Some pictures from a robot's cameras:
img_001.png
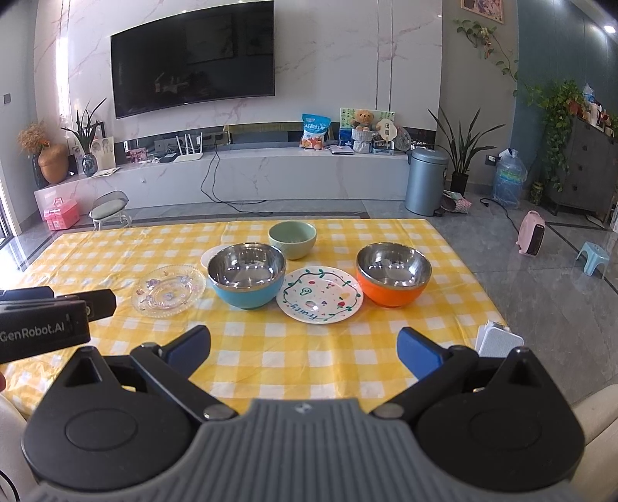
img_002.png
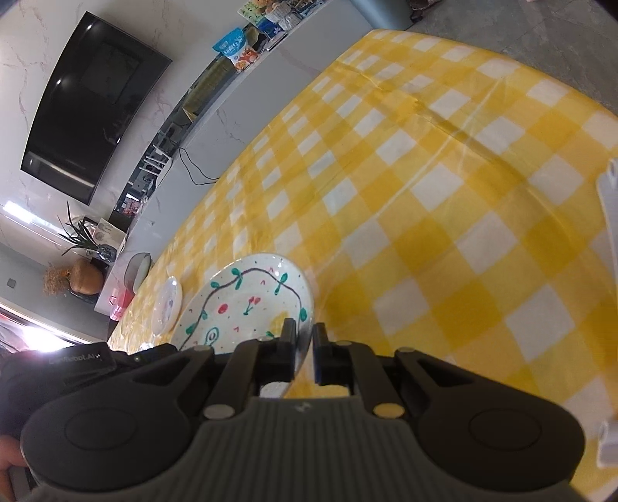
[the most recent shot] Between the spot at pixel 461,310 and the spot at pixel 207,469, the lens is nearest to the spot at pixel 207,469.
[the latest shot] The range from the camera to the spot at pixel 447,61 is 0.21 metres.
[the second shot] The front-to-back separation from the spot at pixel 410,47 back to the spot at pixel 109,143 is 1.16 metres.
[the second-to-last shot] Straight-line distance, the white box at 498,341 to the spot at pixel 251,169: 1.71 metres.
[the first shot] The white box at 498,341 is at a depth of 0.32 metres.
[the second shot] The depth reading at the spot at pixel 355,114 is 0.27 metres.
